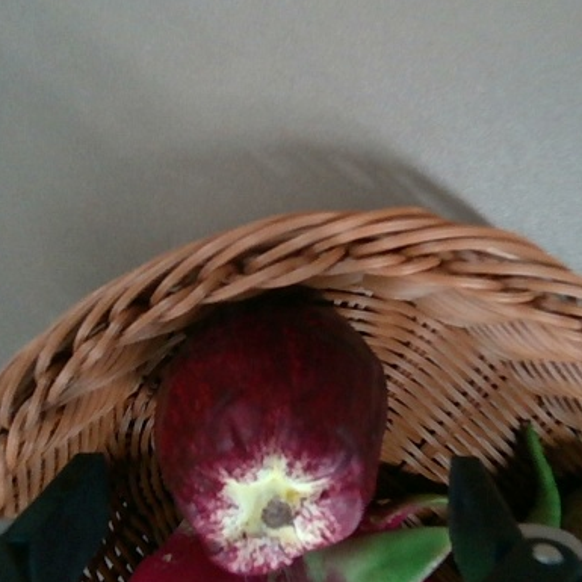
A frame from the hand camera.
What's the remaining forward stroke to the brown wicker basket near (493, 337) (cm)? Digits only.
4.8

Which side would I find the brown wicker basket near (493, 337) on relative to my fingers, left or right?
right

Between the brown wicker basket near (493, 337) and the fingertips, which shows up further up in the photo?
the brown wicker basket near (493, 337)

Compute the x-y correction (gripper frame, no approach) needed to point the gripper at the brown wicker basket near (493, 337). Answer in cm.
right: 7.4, up: 3.3

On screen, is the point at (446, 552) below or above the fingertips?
below

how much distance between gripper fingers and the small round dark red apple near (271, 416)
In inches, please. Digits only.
1.3

